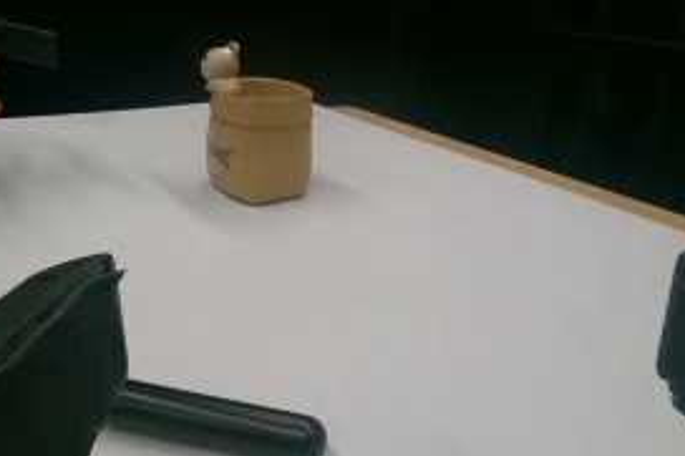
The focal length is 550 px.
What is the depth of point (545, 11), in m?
1.340
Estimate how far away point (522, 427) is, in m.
0.215
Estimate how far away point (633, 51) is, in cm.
114.8
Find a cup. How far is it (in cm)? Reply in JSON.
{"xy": [260, 142], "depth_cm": 37.9}
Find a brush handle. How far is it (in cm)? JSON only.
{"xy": [217, 421], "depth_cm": 18.5}
